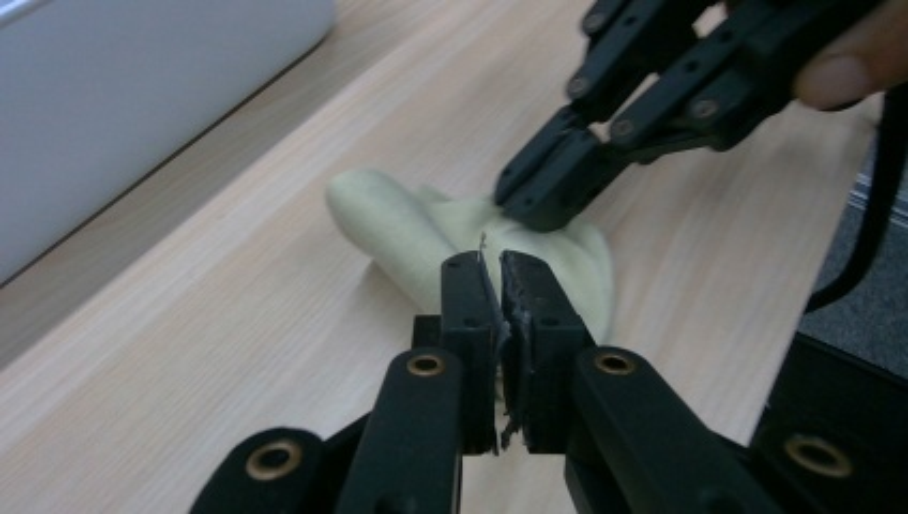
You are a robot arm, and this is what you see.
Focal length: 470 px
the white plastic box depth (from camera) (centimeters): 16.1
